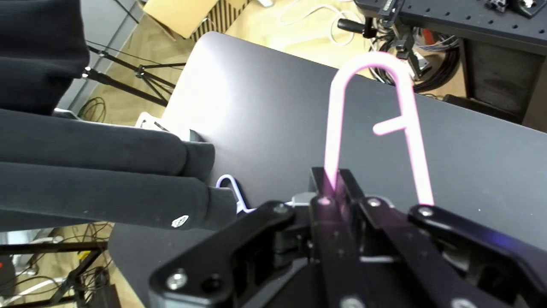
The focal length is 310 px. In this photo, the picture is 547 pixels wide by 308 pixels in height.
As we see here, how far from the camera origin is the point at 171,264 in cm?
9.1

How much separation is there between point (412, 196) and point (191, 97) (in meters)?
0.590

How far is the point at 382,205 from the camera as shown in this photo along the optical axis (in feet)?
0.418

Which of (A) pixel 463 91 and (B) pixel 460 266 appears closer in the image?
(B) pixel 460 266

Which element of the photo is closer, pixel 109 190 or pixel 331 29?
pixel 109 190

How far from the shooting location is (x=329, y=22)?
1.707 metres

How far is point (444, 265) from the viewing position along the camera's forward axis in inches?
3.36

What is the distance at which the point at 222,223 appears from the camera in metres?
0.496

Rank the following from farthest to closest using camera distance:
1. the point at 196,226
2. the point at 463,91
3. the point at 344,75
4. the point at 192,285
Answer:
the point at 463,91 > the point at 196,226 > the point at 344,75 > the point at 192,285

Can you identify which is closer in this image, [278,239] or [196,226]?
[278,239]

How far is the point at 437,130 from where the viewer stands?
0.484 m

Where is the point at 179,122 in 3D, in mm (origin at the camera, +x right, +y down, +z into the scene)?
(-253, -89, 833)

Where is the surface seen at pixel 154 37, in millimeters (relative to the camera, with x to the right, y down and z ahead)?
(-967, -953, 2531)

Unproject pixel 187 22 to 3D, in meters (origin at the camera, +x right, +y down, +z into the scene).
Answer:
(-0.551, -0.845, 1.985)

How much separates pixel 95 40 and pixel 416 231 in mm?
3163

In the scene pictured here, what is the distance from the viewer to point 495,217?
42.6 centimetres

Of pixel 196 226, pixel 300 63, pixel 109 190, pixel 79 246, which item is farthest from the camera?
pixel 79 246

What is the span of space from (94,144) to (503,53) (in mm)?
819

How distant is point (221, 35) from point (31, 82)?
519mm

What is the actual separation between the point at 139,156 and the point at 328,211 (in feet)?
1.128

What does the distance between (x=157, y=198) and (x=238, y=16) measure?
2.005 meters

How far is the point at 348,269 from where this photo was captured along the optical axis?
0.082 metres

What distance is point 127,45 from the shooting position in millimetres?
2725
